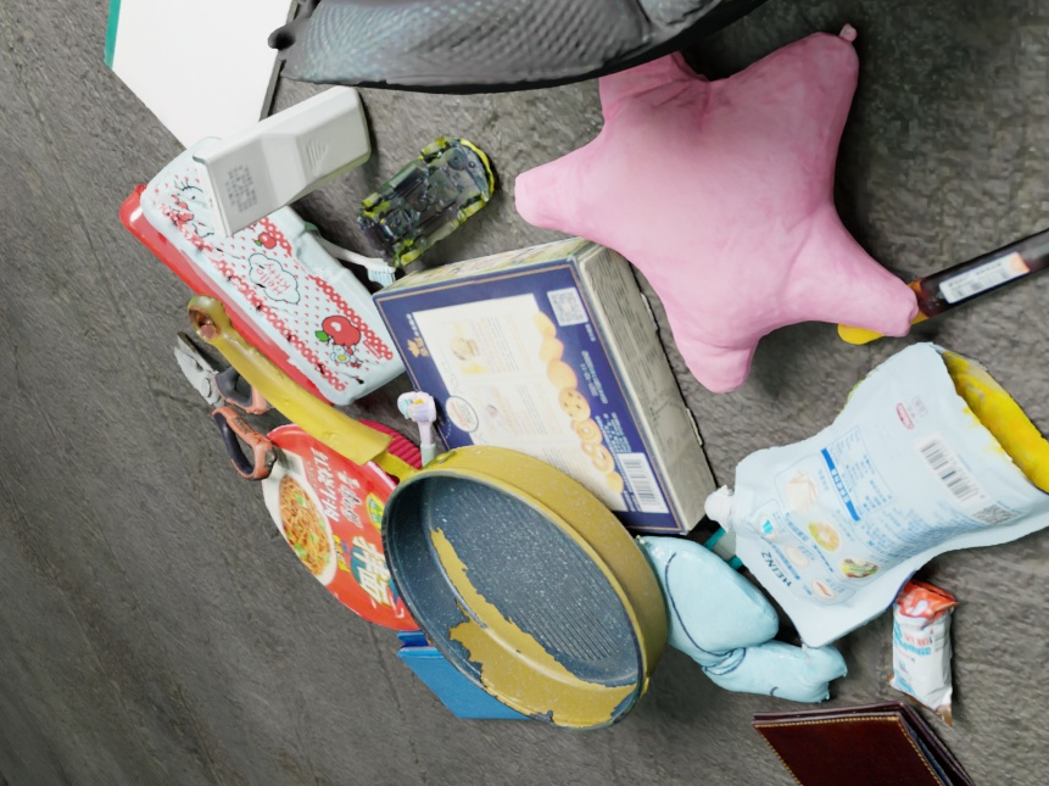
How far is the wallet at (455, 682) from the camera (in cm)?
94.0
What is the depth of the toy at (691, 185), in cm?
51.4
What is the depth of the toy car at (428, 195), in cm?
67.2
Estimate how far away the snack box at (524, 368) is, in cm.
69.1
